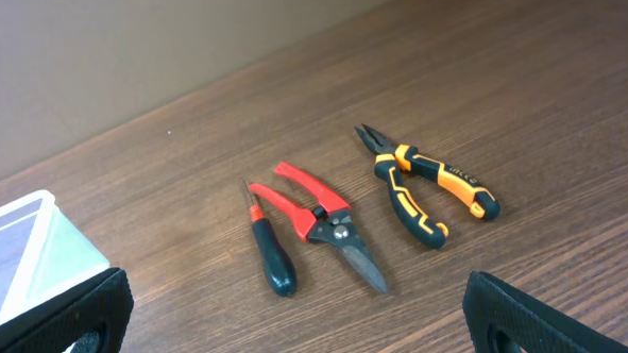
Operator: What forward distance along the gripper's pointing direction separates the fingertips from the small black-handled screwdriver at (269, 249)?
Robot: The small black-handled screwdriver at (269, 249): 148 mm.
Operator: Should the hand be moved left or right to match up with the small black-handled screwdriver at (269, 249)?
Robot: Pretty sure it's left.
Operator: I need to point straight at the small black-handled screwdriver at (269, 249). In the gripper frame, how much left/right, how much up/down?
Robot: Go 24 mm left and 107 mm down.
